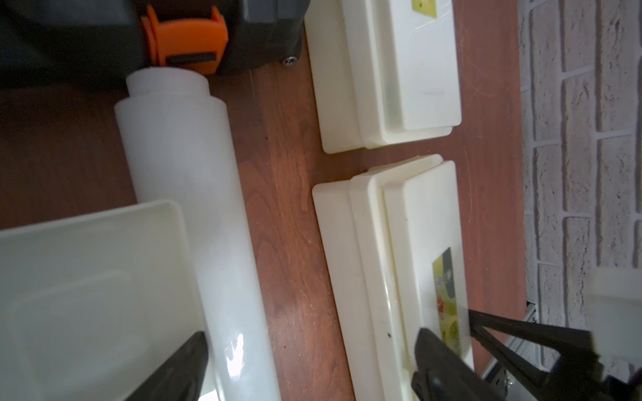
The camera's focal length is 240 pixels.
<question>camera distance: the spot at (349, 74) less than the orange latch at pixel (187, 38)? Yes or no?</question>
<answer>no</answer>
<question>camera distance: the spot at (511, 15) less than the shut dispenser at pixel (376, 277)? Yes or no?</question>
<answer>no</answer>
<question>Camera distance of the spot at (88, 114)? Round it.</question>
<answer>~13 centimetres</answer>
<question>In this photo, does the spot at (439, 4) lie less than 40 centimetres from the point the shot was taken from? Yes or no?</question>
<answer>yes</answer>
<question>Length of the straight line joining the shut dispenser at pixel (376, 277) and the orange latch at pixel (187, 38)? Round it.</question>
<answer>~17 centimetres</answer>
